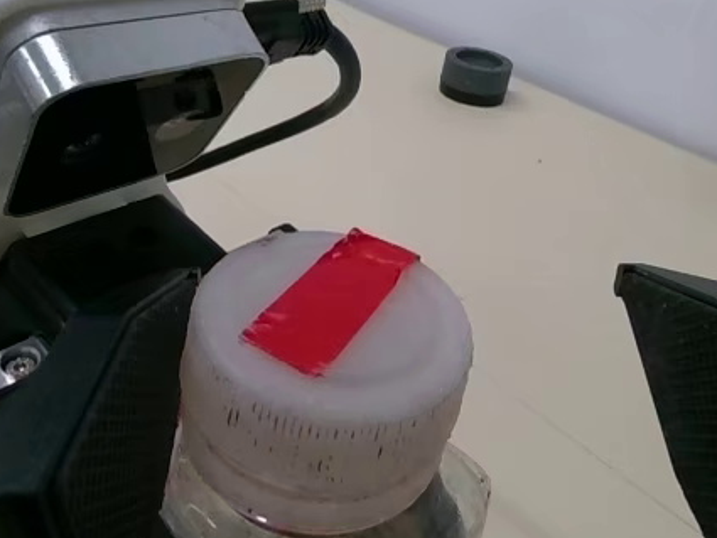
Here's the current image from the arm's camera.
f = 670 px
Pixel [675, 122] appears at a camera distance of 62cm.
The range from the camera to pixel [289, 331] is 9cm.
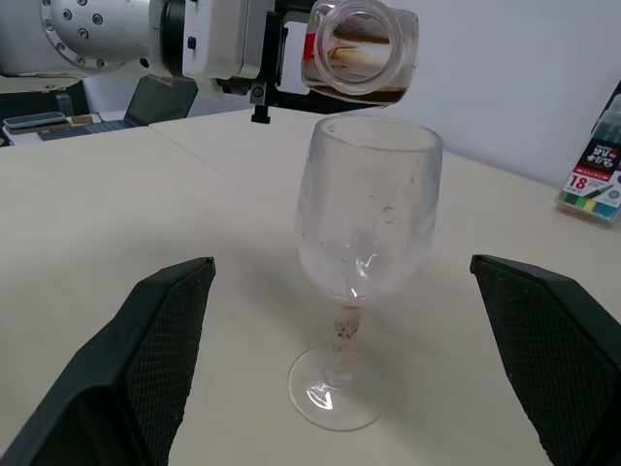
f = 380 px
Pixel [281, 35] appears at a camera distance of 21cm.
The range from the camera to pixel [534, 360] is 8cm.
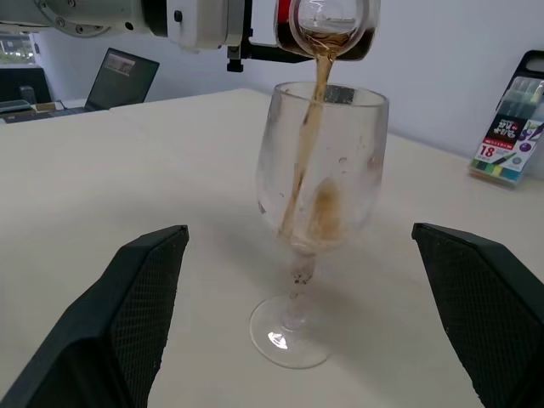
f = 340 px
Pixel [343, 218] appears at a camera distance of 19cm.
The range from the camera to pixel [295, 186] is 18cm.
